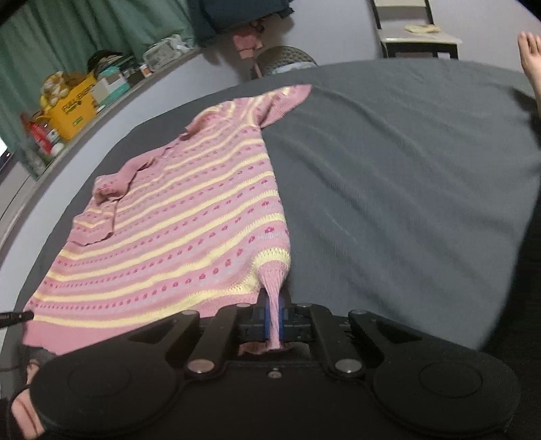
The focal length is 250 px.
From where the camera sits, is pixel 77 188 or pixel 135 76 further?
pixel 135 76

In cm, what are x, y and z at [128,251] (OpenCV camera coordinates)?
(-20.5, 1.9, 30.8)

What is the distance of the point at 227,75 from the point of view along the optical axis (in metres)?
1.463

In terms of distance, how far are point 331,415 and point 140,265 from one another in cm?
29.8

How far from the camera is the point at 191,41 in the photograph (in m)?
1.082

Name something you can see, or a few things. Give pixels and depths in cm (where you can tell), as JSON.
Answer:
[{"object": "yellow box", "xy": [73, 108]}, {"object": "sweater", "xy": [189, 217], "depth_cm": 29.8}, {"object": "grey sheet", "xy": [406, 190], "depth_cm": 21.4}]

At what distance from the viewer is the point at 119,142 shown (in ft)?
2.548

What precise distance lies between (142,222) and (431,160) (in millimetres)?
392

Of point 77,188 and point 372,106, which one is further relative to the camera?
point 77,188

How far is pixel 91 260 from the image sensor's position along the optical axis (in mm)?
337

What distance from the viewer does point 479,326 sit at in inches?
4.86

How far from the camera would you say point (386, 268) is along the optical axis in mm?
178

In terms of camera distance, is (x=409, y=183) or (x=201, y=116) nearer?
(x=409, y=183)

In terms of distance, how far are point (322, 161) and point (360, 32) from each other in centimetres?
168.6

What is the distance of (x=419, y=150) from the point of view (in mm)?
236

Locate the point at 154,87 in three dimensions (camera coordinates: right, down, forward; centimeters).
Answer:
(-58.8, -73.6, 95.9)

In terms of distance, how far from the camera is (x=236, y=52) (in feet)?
4.433

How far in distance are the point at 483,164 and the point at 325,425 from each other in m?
0.293
